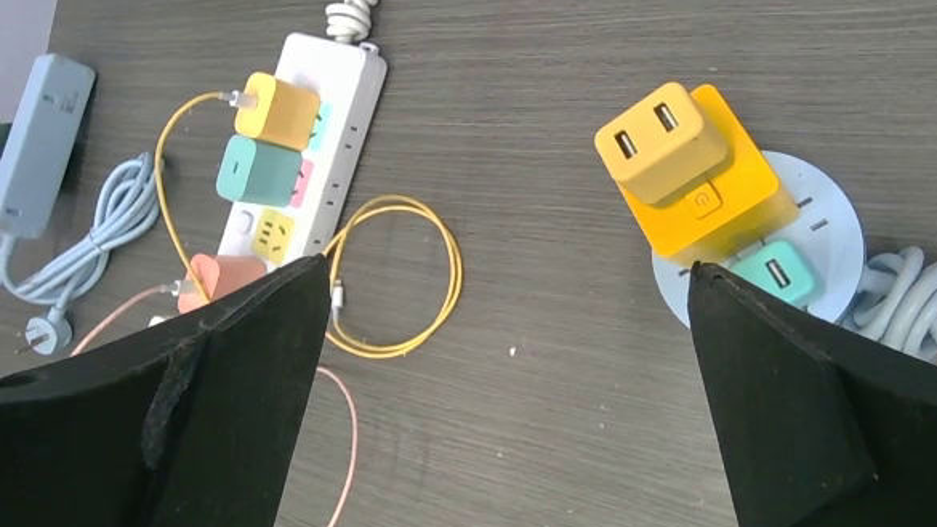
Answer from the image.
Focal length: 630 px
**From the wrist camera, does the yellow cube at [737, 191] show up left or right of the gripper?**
right

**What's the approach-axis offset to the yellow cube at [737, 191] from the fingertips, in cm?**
8.6

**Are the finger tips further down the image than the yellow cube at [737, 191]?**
yes

